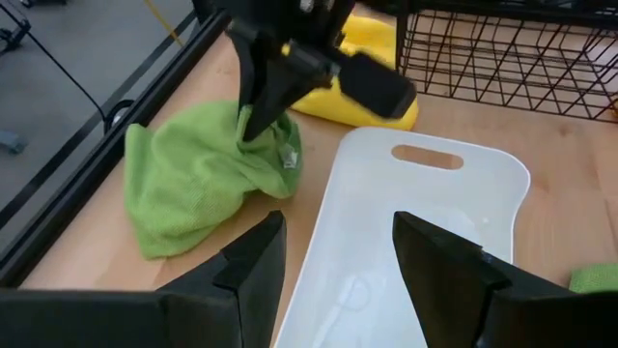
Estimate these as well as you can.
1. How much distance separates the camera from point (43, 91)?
1763 mm
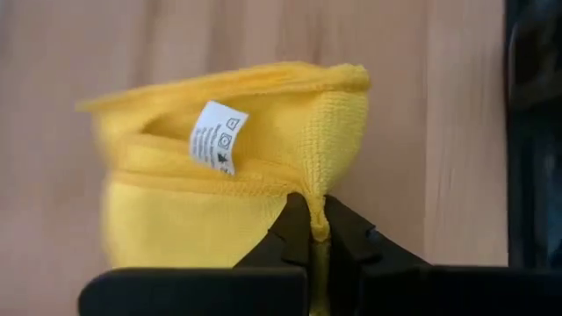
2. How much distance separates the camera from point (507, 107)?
165 mm
